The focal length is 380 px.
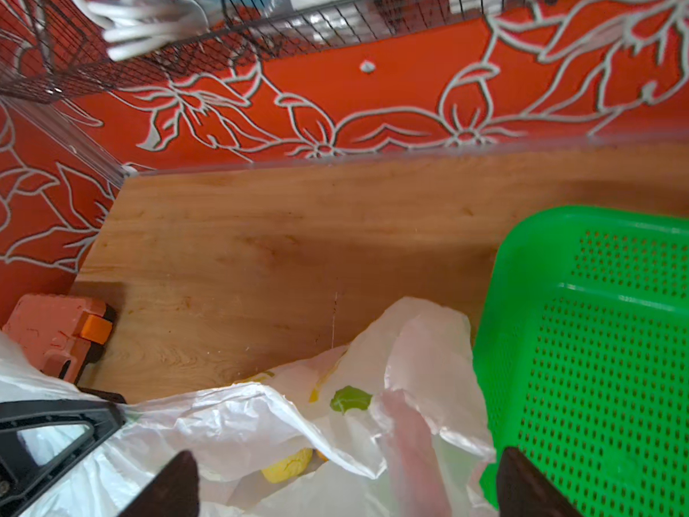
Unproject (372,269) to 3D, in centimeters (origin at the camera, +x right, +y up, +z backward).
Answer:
(3.9, -1.4, -52.3)

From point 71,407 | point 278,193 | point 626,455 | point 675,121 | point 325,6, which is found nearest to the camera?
point 71,407

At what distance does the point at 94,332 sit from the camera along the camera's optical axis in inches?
24.12

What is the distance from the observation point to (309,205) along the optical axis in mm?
614

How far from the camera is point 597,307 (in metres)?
0.402

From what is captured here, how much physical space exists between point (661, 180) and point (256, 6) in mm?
475

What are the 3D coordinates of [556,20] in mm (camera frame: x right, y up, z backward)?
(227, 237, -402)

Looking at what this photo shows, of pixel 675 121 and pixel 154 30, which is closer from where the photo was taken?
pixel 154 30

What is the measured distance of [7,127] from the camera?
0.683 metres

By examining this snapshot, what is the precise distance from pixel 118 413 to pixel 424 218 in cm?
41.6

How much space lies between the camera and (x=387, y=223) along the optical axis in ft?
1.793

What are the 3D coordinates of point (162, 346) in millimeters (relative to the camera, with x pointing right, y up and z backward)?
(-276, -125, -591)

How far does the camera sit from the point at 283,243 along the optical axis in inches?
23.54

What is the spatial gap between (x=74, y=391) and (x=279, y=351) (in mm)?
317

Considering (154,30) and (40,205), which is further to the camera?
(40,205)

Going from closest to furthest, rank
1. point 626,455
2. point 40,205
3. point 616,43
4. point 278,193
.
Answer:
point 626,455
point 616,43
point 278,193
point 40,205

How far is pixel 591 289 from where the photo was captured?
1.339 ft

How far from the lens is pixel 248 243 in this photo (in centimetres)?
62.3

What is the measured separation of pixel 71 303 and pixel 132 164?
1.091ft

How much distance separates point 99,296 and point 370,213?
1.661 feet

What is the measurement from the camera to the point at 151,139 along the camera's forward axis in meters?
0.739

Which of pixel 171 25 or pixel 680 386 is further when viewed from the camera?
pixel 680 386

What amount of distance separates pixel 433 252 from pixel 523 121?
0.211 meters
